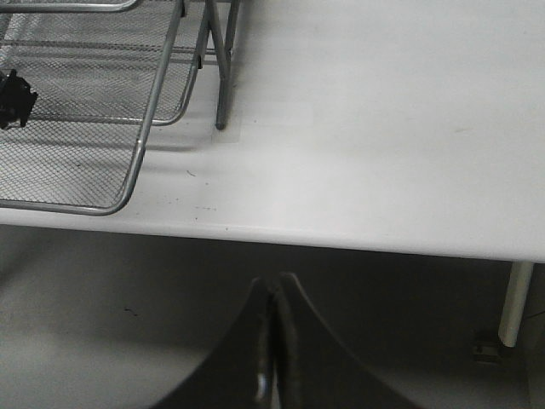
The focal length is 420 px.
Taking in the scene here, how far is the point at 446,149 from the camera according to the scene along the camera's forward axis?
415 mm

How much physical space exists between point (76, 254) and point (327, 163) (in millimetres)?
1009

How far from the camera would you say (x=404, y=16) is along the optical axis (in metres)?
0.49

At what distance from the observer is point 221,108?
443mm

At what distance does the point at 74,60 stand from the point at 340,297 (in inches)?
32.19

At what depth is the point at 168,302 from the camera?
111.6 cm

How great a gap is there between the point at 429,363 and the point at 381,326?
0.428 feet

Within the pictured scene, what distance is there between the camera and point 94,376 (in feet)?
3.47

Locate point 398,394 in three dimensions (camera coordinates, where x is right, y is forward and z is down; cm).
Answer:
(1.9, 6.1, 2.9)

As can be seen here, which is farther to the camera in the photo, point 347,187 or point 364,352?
point 364,352

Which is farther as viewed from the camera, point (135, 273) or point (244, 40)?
point (135, 273)

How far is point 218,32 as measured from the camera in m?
0.41

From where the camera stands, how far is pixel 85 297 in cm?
114.8

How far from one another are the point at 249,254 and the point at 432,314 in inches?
18.84

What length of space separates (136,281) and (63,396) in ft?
1.04

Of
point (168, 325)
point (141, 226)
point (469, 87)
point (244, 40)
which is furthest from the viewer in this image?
point (168, 325)

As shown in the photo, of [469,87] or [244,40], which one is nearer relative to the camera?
[469,87]

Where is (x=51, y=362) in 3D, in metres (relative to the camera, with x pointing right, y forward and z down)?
(-0.561, 1.088, 0.431)

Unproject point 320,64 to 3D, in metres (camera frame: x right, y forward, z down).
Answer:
(0.057, 0.471, -0.146)

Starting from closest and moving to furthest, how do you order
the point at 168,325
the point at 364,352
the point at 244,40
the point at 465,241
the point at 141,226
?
the point at 465,241, the point at 141,226, the point at 244,40, the point at 364,352, the point at 168,325

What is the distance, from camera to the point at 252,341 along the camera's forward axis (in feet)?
0.26

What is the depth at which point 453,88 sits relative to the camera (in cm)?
44.4

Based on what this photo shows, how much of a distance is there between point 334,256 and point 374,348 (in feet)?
0.77
